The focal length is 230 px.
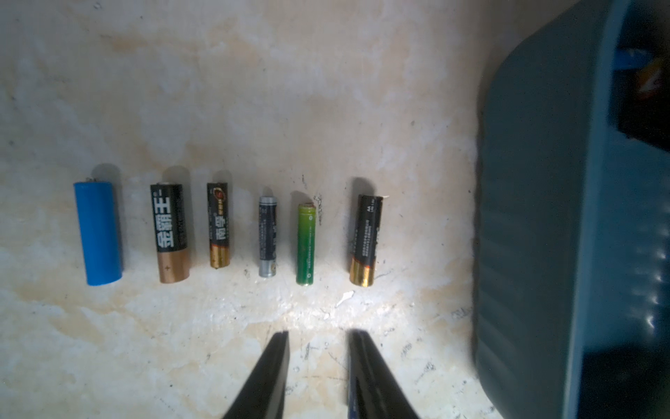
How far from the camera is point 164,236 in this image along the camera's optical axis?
0.385 feet

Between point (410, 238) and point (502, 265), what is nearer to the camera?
point (502, 265)

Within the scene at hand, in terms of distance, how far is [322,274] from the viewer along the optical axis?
0.468ft

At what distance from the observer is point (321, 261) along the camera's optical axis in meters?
0.141

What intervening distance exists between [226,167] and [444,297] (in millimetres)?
154

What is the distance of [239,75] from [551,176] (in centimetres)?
14.8

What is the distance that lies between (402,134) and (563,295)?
0.098 meters

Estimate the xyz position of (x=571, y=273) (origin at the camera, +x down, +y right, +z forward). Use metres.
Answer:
(0.022, 0.089, 0.085)

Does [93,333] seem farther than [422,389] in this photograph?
No

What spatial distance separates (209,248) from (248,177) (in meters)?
0.041

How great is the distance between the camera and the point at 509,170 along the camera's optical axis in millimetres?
113

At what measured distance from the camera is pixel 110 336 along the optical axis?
0.440ft

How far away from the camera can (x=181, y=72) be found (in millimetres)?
121

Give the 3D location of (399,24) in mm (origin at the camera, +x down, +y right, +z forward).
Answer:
(-95, 40, 129)

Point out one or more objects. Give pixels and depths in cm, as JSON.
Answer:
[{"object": "blue battery", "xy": [97, 234], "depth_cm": 11.6}, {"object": "black-and-gold battery", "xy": [365, 241], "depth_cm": 12.9}]

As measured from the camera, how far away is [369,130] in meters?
0.135

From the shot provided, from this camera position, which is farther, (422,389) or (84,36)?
(422,389)

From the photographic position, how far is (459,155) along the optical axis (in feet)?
0.466
